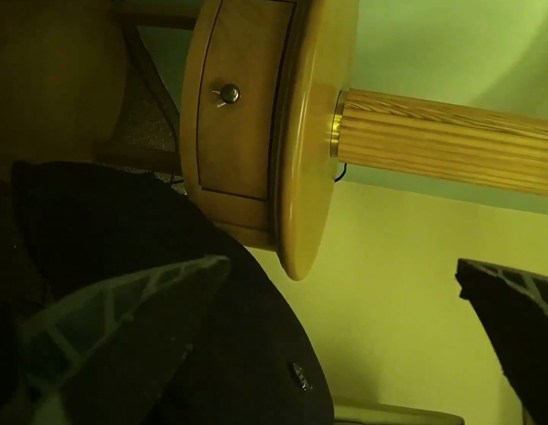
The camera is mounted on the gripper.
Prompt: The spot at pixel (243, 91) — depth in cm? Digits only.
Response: 35.1

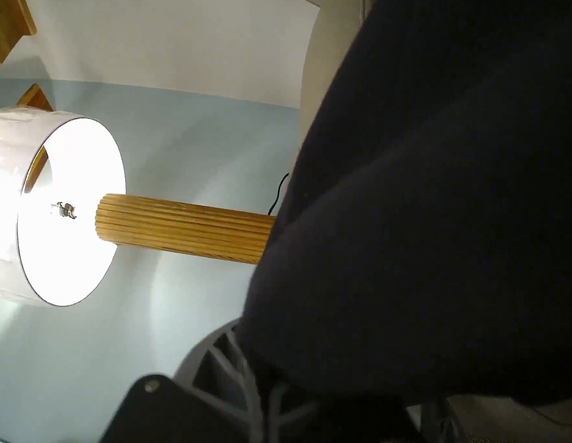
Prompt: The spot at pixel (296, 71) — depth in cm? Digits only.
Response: 126.6

